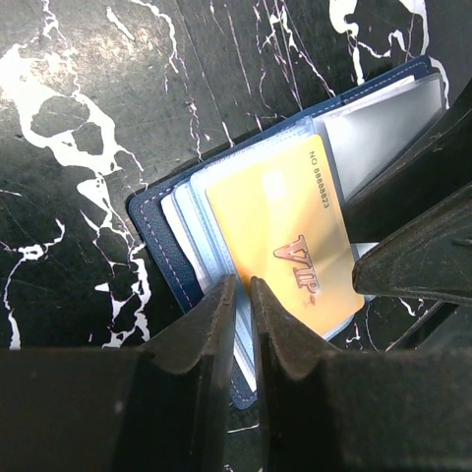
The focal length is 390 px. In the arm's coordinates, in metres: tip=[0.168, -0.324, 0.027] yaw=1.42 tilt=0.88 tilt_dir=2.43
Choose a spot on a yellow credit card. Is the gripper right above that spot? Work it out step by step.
Yellow credit card: at (276, 208)
Where the gripper would land: (239, 285)
Gap right in the image ≈ 0.015 m
Gap up in the image ≈ 0.030 m
Image right, in the arm's axes = (cos(yaw), sin(yaw)) = (cos(1.42), sin(1.42)) = (0.150, 0.989)
Image up, in the arm's axes = (-sin(yaw), cos(yaw)) = (-0.989, 0.150)
Move = gap right * image right + gap up * image up = 0.015 * (0.150, 0.989) + 0.030 * (-0.989, 0.150) = (-0.027, 0.019) m
Goal = tip + move = (0.168, -0.324) + (-0.027, 0.019) = (0.141, -0.305) m
Length of the move = sqrt((-0.027)^2 + 0.019^2) = 0.033 m
Lined up (within 0.02 m)? 0.033 >= 0.02, so no
